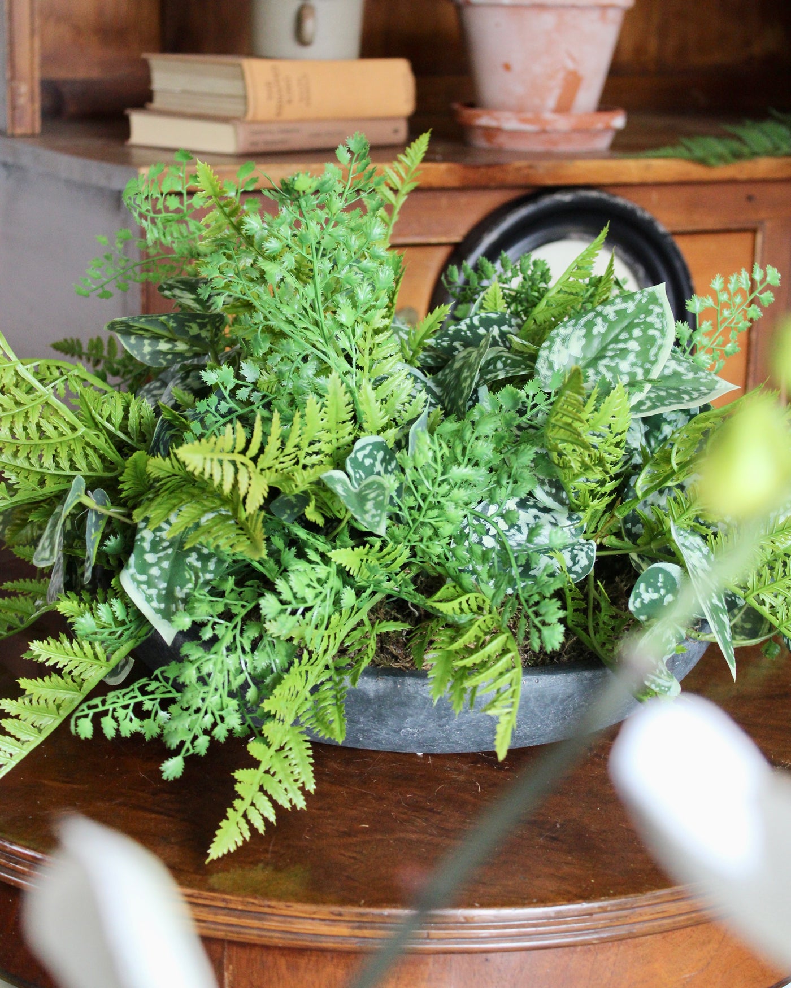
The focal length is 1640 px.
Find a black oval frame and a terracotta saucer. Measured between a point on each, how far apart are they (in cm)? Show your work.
Black oval frame: at (587, 222), depth ≈ 127.6 cm
Terracotta saucer: at (540, 129), depth ≈ 127.6 cm
Offset in the image plane ≈ 8.2 cm
Depth offset = 127.6 - 127.6 = 0.0 cm
Straight-line distance = √(offset in the image plane² + depth offset²) = √(8.2² + 0.0²) = 8.2 cm
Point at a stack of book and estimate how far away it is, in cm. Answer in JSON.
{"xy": [272, 104], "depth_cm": 116.6}
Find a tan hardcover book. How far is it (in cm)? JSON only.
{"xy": [257, 134], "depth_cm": 116.5}
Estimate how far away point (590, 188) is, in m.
1.271
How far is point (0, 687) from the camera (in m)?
0.738
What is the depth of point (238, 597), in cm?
69.6
